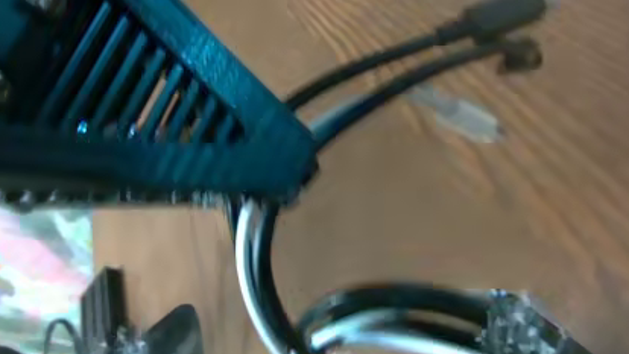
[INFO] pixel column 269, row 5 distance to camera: 66.7 cm
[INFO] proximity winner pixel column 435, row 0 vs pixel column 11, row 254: pixel column 435, row 0
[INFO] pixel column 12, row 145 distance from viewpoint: 8.7 cm
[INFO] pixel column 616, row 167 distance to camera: 26.9 cm
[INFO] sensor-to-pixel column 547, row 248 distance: 27.8 cm
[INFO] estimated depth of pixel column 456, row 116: 36.5 cm
